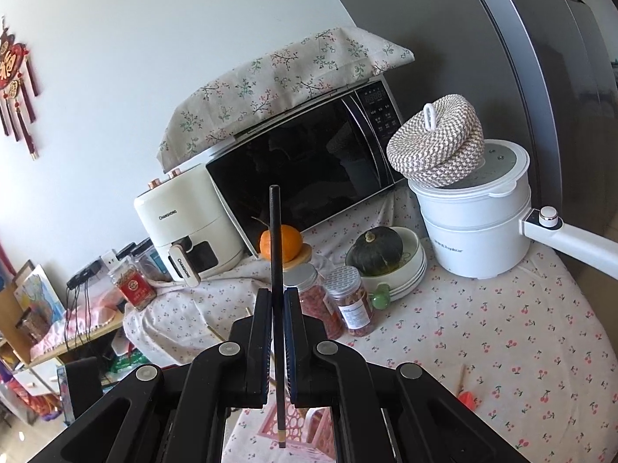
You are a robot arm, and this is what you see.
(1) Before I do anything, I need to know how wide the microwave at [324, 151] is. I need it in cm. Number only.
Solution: 25.6
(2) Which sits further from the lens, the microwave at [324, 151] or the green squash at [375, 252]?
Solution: microwave
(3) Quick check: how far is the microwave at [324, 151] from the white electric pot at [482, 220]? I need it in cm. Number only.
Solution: 36.0
